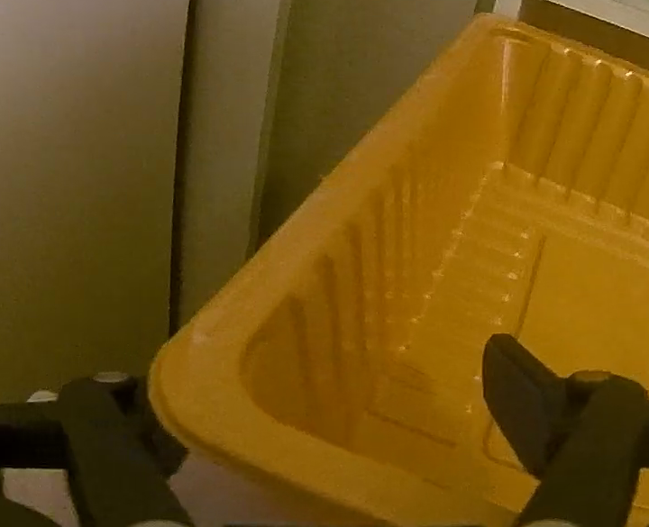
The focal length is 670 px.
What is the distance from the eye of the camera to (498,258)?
10.57 inches

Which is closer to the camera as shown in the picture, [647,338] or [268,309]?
[268,309]

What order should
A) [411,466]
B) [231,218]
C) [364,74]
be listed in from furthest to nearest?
[231,218] > [364,74] > [411,466]

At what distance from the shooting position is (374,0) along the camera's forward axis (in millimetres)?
449

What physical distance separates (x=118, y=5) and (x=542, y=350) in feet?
1.023

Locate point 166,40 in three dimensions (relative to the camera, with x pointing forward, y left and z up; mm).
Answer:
(428, 108, 147)

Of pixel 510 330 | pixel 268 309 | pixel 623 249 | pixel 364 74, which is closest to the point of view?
pixel 268 309

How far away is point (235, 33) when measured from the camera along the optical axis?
17.83 inches

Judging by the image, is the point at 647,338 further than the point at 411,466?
Yes

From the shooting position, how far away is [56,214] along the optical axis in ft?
1.363

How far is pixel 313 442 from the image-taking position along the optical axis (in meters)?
0.114

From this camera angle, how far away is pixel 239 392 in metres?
0.123

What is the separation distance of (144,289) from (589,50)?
0.392 metres

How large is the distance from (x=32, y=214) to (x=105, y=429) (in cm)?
35.0

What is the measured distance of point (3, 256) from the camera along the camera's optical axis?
1.273ft

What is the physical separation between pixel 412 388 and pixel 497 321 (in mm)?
49

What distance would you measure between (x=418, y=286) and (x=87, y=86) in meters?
0.262

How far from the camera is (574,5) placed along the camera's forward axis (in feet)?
0.944

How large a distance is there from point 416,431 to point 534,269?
100 mm

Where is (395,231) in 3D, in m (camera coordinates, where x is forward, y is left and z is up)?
(0.208, -0.022, 0.010)

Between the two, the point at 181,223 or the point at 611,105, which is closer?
the point at 611,105

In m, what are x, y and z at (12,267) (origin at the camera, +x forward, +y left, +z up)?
(0.399, 0.199, -0.006)

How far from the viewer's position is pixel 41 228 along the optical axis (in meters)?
0.407
